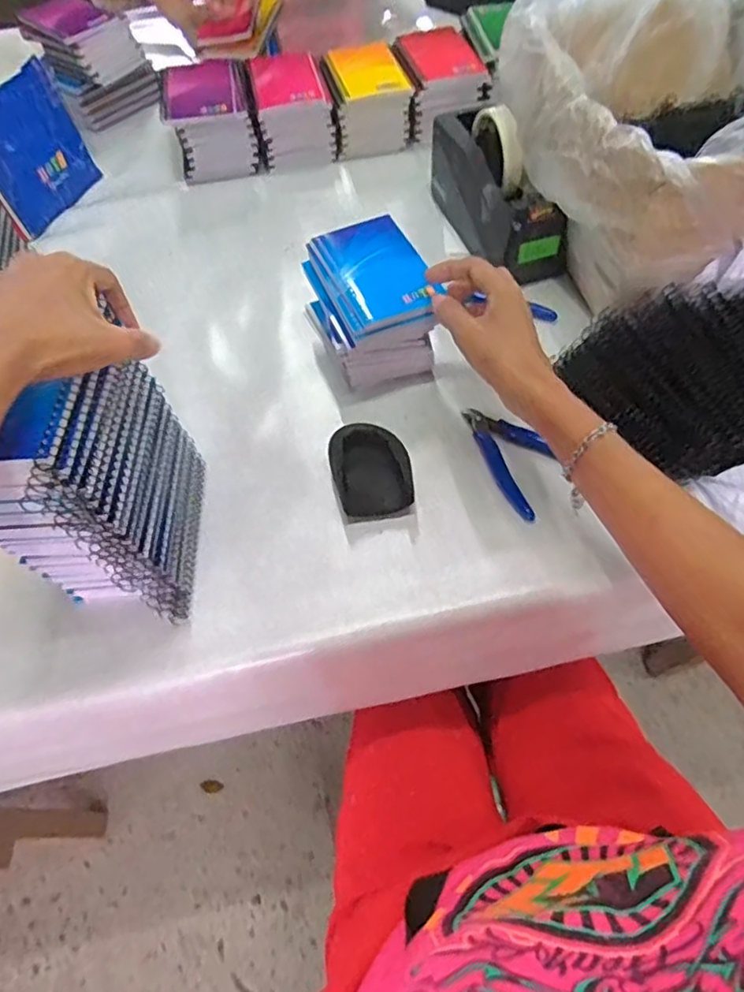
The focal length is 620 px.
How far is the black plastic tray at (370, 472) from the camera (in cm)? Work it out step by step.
Endpoints: (370, 423), (370, 521)
True size ~ 8.4 cm
Apparent size = 521 - 423 = 98 px
Distance from the camera = focal length * true size / apparent size = 620 * 8.4 / 98 = 53.1 cm
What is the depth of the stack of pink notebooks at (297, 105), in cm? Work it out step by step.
Endpoints: (283, 54), (305, 168)
True size ~ 14.5 cm
Apparent size = sqrt((305 - 283)**2 + (168 - 54)**2) = 116 px
Distance from the camera = focal length * true size / apparent size = 620 * 14.5 / 116 = 77.5 cm
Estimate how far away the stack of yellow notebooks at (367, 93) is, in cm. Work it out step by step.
Endpoints: (363, 45), (384, 155)
True size ~ 14.3 cm
Apparent size = sqrt((384 - 363)**2 + (155 - 45)**2) = 112 px
Distance from the camera = focal length * true size / apparent size = 620 * 14.3 / 112 = 79.2 cm
